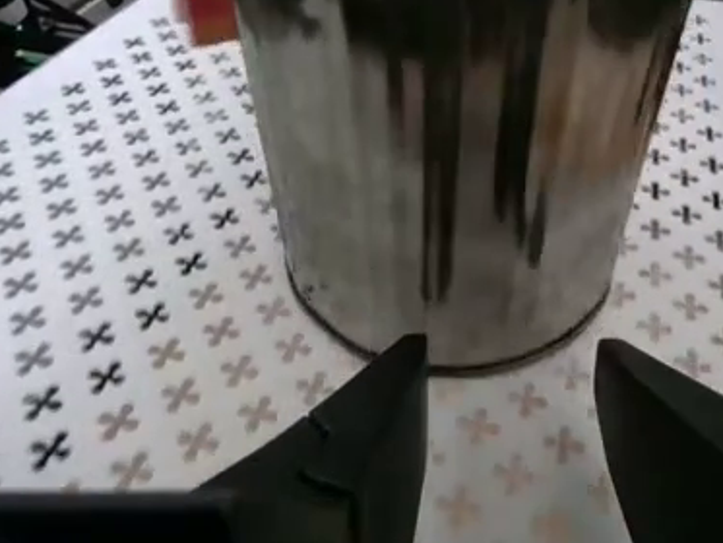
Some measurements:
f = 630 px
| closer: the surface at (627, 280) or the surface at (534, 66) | the surface at (534, 66) |
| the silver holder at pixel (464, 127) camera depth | 83 mm |
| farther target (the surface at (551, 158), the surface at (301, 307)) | the surface at (301, 307) |
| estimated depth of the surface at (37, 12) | 505 mm |
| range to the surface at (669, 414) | 72 mm |
